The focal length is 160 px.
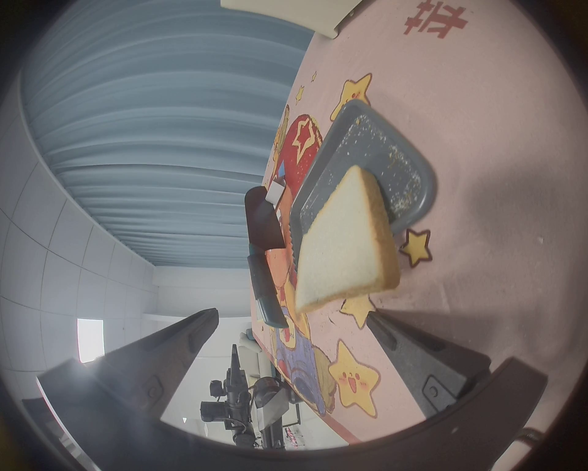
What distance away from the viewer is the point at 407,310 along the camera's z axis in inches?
2.78

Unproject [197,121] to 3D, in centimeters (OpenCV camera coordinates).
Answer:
(-56.0, -66.1, 71.7)

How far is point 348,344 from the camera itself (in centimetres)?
11.0

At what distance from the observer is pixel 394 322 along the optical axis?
0.241 ft

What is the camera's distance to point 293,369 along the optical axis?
0.693 ft

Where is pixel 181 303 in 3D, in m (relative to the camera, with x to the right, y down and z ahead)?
(-2.710, 1.659, 3.158)

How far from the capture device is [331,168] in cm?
14.0

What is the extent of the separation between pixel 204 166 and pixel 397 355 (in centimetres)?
126.7

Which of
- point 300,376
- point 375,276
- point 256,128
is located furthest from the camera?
point 256,128

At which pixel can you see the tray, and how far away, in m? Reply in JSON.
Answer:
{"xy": [392, 166], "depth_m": 0.079}

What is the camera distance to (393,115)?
0.253ft

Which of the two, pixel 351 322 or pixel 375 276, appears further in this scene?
pixel 351 322

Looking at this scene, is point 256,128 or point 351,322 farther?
point 256,128

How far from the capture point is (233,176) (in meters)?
1.131

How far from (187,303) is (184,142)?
3777 millimetres

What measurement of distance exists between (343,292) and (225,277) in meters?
4.091

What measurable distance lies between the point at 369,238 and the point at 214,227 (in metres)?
2.067

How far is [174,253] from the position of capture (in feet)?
8.168
